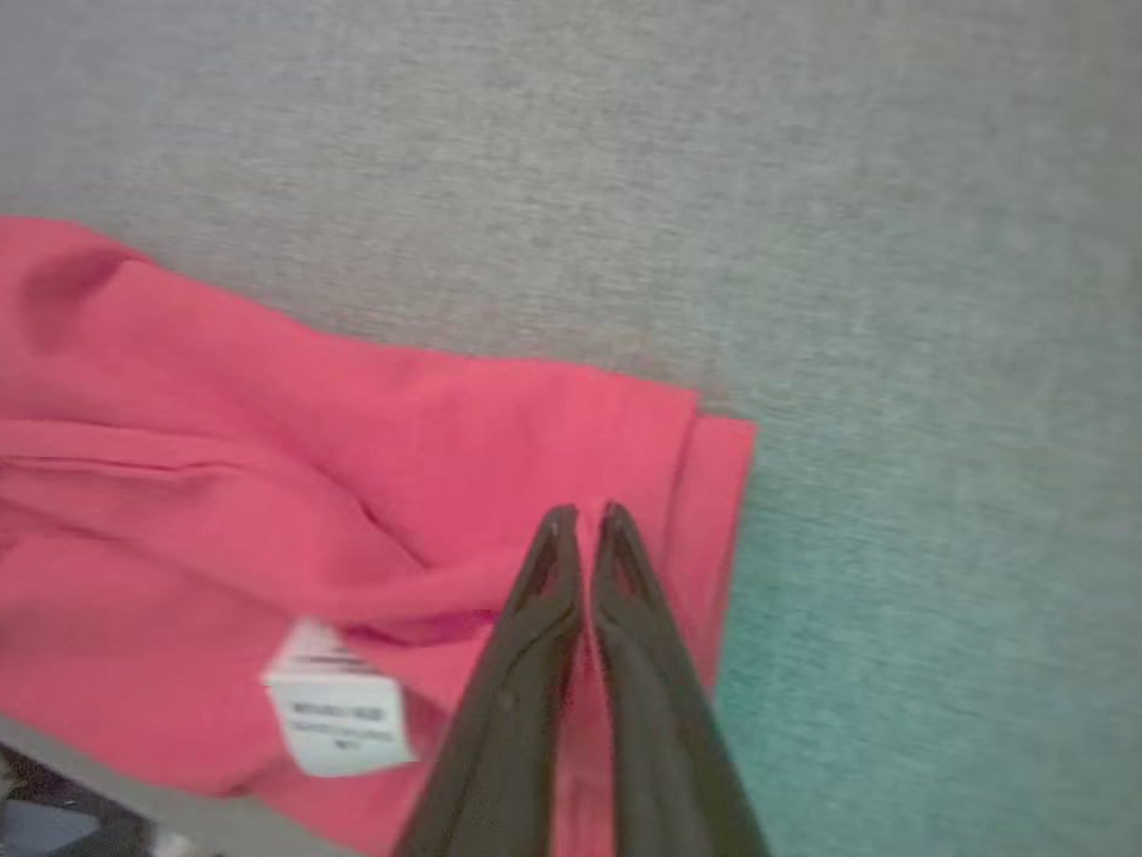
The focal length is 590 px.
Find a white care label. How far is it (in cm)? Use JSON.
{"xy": [339, 713], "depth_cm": 11.1}
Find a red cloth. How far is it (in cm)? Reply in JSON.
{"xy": [232, 476], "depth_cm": 12.8}
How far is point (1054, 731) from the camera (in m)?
0.11
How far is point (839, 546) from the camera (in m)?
0.12
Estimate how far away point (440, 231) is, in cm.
14.0
